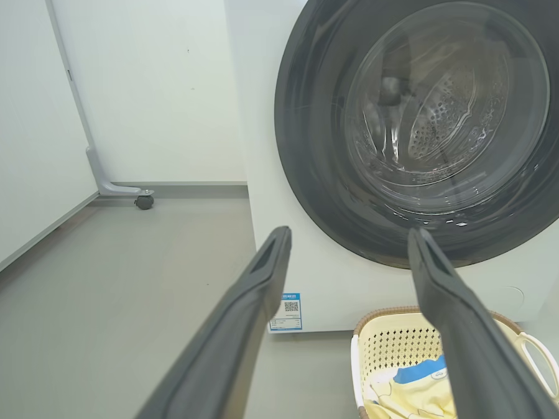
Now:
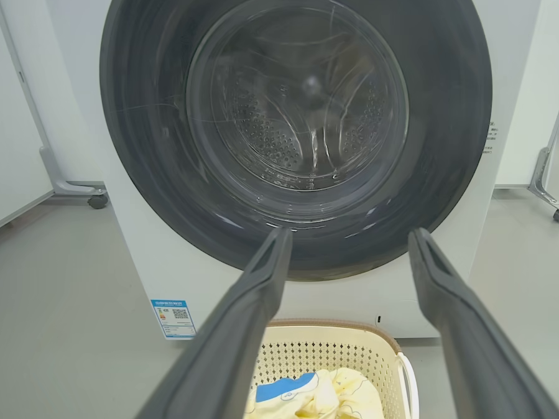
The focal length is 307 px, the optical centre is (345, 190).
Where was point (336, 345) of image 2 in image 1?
hidden
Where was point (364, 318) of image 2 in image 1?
hidden
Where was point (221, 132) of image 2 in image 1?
[364, 129]
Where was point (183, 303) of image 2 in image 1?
[297, 296]
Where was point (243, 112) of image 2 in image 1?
[386, 110]
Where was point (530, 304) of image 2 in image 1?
out of view
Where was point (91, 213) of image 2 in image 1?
[140, 214]
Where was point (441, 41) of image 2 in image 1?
out of view
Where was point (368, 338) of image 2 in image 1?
hidden
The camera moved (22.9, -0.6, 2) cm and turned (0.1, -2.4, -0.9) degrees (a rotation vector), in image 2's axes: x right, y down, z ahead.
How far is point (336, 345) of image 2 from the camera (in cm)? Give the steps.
Match in image 1: hidden, so can't triangulate
Depth ≈ 52.6 cm
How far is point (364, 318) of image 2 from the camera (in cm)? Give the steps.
Match in image 1: hidden, so can't triangulate
Depth ≈ 59.2 cm
